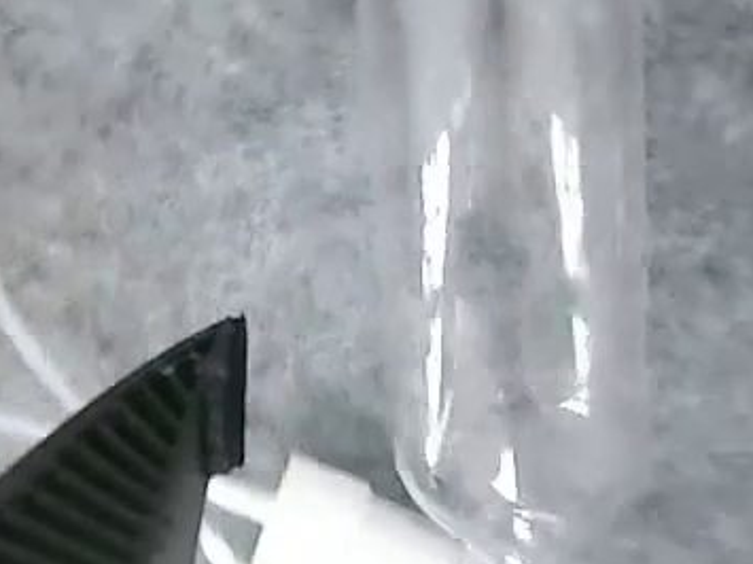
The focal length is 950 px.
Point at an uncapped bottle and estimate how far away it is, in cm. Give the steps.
Position in the image: (512, 223)
Endpoints: (378, 285), (646, 281)
Size in pixels = √((646 − 378)² + (285 − 281)²) = 268 px
Real size ≈ 4.9 cm
Distance = focal length × real size / size in pixels = 950 × 4.9 / 268 = 17.4 cm
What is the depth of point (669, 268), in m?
0.170
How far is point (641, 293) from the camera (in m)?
0.172
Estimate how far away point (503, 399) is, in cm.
18.2
